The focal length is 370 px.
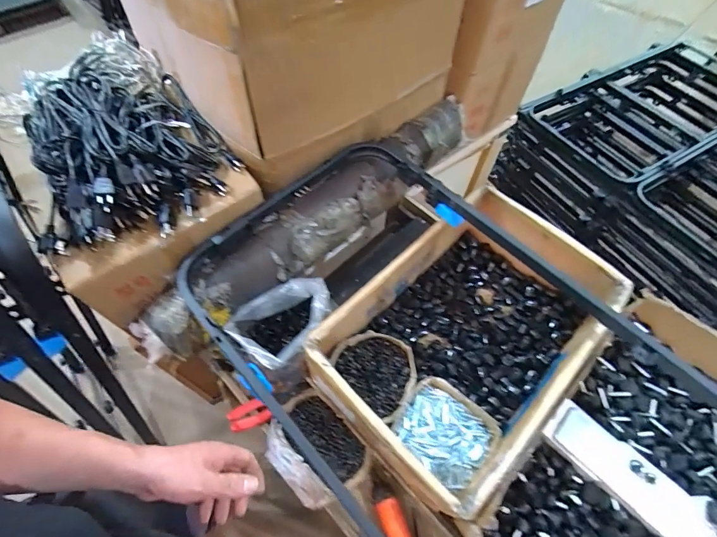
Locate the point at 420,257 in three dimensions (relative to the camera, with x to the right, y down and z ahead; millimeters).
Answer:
(127, -23, 761)

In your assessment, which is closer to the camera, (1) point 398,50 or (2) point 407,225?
(1) point 398,50

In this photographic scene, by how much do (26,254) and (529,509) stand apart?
0.867m

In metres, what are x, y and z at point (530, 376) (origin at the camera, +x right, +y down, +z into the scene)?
(0.333, 0.209, 0.722)

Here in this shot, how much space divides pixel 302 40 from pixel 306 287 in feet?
1.342

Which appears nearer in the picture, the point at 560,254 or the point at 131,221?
the point at 131,221

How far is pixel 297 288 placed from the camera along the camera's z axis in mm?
701

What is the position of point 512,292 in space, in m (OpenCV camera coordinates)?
(0.349, 0.055, 0.845)

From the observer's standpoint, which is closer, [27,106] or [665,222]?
[27,106]

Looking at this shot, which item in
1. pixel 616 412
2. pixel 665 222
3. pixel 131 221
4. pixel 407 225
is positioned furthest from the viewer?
pixel 665 222

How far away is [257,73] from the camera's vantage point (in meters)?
0.614

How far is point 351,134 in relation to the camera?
779 mm

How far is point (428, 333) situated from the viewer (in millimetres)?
801

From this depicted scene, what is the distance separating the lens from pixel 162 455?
0.440 metres

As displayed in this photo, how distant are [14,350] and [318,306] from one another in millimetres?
482

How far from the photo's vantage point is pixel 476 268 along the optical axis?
865 mm

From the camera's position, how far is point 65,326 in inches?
24.72

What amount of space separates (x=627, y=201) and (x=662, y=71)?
0.896 m

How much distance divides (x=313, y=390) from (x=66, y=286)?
44.2cm

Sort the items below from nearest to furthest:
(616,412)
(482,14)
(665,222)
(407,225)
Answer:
(616,412)
(482,14)
(407,225)
(665,222)

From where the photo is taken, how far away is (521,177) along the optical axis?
5.216 ft

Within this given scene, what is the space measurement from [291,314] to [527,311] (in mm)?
505

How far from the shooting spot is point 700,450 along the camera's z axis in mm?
670
